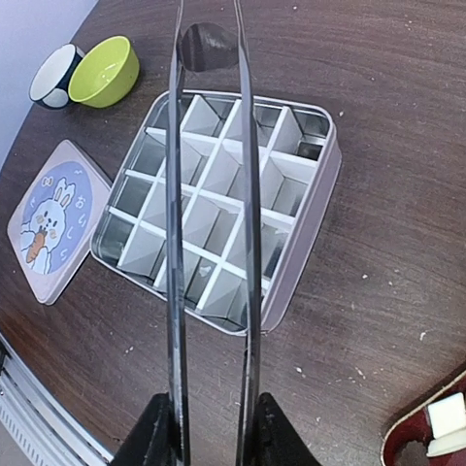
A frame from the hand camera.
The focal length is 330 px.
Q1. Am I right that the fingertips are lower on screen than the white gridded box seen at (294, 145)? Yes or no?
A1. Yes

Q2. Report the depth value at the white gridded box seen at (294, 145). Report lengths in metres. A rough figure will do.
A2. ~0.27 metres

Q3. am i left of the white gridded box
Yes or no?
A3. Yes

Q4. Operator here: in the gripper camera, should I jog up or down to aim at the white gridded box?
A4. Up

